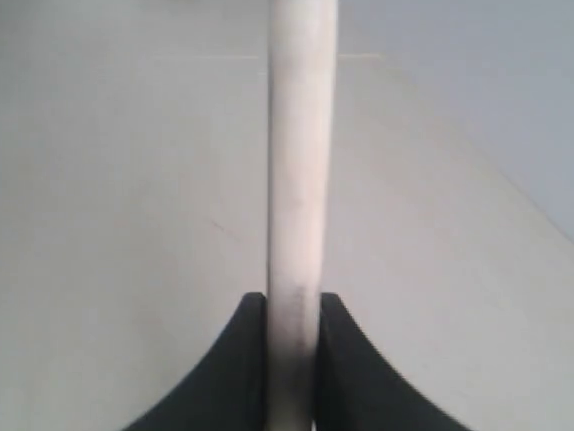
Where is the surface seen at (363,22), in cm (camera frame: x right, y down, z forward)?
(14.9, -37.6, 94.8)

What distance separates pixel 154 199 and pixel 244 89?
0.897ft

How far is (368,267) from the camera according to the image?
462 millimetres

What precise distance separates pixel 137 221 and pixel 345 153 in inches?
10.51

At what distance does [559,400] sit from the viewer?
386 millimetres

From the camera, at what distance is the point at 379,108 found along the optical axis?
2.325ft

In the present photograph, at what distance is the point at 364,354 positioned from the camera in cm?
9.1

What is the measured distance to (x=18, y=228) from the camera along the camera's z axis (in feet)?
1.438

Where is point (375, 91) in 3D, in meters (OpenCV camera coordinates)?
(0.136, -0.191, 0.750)

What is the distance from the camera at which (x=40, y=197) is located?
1.548 ft

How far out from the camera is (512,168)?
61.2 centimetres

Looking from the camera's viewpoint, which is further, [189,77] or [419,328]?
[189,77]

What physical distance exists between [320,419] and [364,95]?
67.6cm

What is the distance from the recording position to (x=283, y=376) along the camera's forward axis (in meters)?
0.096

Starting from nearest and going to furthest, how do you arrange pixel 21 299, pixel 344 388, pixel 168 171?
pixel 344 388, pixel 21 299, pixel 168 171

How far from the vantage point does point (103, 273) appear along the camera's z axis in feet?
1.357

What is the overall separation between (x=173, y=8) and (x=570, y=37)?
0.667 m

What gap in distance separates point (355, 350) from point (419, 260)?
405 millimetres

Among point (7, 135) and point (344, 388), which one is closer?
point (344, 388)

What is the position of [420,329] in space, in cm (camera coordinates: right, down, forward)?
(11.1, 9.5, 41.7)

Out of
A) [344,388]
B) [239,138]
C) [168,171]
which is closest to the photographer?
[344,388]

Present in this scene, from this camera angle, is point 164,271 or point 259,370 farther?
point 164,271

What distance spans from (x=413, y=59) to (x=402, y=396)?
80.2 centimetres
